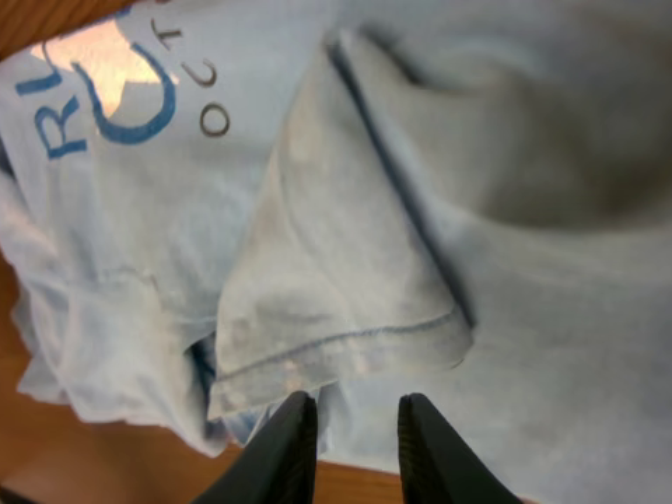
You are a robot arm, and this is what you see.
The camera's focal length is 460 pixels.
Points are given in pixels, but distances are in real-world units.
The Euclidean distance from point 518,434 to point 276,269 measures 4.5 inches.
Going straight from point 252,157 to point 345,227 covers 2.2 inches.
A straight line from point 240,399 to point 65,366 would be 6.5 inches long.
In this photo, of point 252,157 and point 65,366, the more distant one is point 65,366.
Of the two, point 345,227 and point 240,399, the one nearest the camera is point 345,227.
When point 518,434 and point 445,186 are compared by distance to the camera, the closer is point 445,186.
